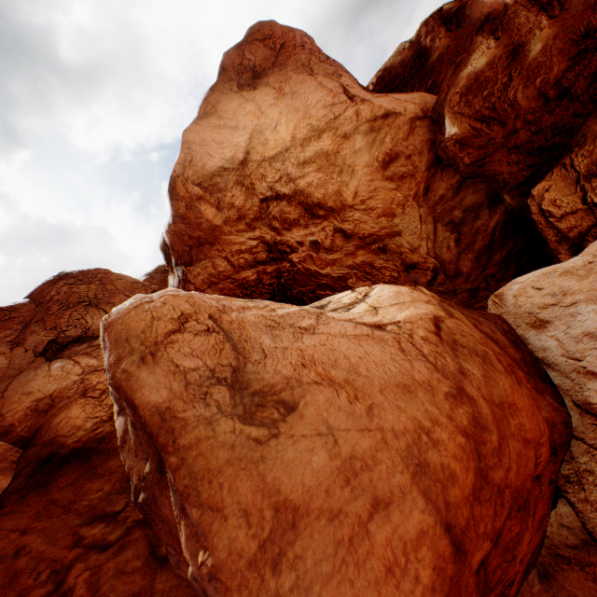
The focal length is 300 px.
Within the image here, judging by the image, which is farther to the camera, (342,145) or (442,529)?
(342,145)

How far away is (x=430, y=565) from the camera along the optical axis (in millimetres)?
3352

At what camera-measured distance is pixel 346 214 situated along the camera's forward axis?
16.2 m

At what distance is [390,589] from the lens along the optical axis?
312 centimetres

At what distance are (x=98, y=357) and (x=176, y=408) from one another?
1325cm

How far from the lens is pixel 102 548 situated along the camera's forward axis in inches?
403

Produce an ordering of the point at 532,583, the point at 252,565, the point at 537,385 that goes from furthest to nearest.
the point at 532,583, the point at 537,385, the point at 252,565

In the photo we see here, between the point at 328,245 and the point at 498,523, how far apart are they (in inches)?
582

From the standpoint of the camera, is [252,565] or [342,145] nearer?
[252,565]

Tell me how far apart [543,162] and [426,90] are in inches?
702

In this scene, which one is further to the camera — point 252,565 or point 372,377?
point 372,377

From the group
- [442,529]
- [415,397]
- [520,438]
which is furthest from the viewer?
[520,438]

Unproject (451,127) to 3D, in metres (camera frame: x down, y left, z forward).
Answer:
(-8.49, -7.61, 14.81)

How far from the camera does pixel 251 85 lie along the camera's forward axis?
18359 mm

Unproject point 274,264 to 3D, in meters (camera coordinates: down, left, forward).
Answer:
(-2.30, 1.61, 20.16)

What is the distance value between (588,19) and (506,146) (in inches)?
178

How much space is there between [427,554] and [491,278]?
1680 cm

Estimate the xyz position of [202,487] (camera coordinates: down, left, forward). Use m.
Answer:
(2.30, 1.16, 3.63)

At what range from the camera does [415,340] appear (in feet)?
19.3

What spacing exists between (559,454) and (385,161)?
13.9m

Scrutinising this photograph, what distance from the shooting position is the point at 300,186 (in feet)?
52.4

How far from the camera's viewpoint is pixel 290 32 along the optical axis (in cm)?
2075

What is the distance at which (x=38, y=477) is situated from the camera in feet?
36.5
